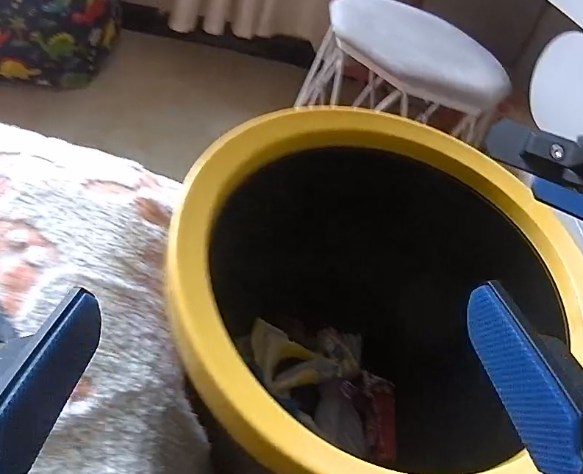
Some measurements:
Please determine how far apart the yellow-rimmed bin at pixel (x=198, y=232) and the point at (x=165, y=62) are. Report lengths in mm.
1149
please estimate depth for the point at (x=165, y=62)
Report lengths in mm.
1198
Is the point at (x=127, y=38) located more distant from the camera compared to the yellow-rimmed bin at pixel (x=198, y=232)?
yes
